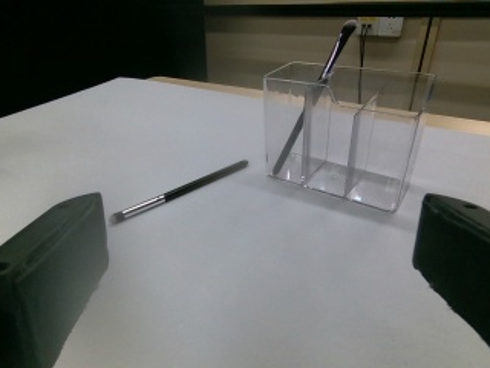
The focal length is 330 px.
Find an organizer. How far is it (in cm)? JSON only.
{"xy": [345, 120], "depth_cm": 26.2}
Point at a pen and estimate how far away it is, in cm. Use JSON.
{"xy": [120, 216], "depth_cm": 29.4}
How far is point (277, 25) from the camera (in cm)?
155.1
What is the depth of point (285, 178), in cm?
32.7
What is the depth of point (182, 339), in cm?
19.5
